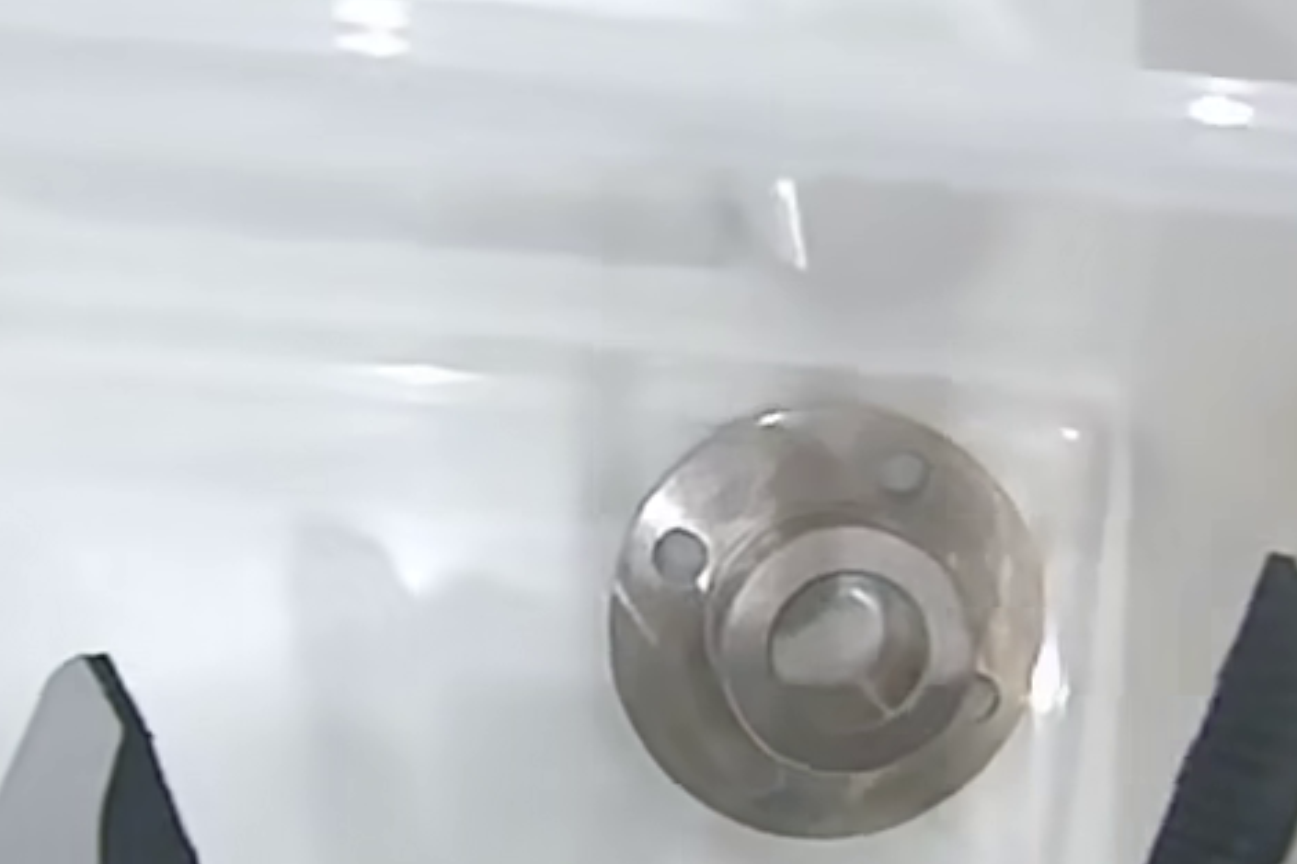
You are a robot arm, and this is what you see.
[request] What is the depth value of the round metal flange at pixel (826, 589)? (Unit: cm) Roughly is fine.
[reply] Around 18 cm.
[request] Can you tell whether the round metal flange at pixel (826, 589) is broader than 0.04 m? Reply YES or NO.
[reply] YES.
